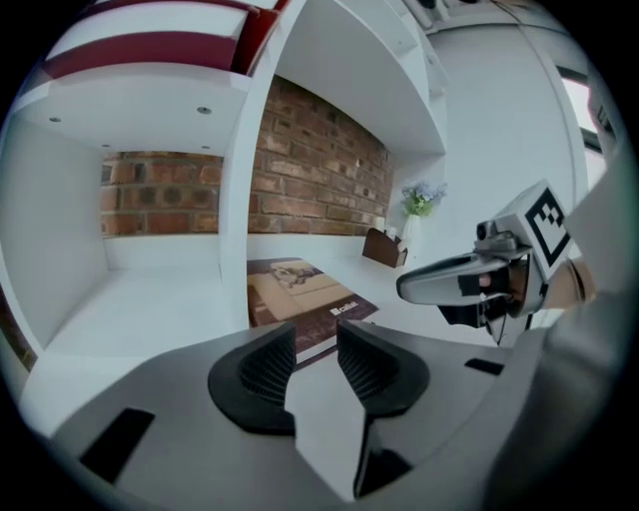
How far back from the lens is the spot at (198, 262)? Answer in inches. Relative to the camera, the spot at (198, 262) sits at a depth of 10.9 in.
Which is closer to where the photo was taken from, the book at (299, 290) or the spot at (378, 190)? Of the spot at (378, 190) and the book at (299, 290), the one nearer the lens is the book at (299, 290).
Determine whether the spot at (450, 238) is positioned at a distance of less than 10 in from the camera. Nope
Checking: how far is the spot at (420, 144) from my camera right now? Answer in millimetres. The spot at (420, 144) is at a depth of 454 mm.
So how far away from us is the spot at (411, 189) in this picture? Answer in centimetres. The range from the camera to the spot at (411, 189) is 51.0 cm.
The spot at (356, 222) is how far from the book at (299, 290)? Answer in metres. The distance of the book at (299, 290) from the spot at (356, 222) is about 0.524 m.
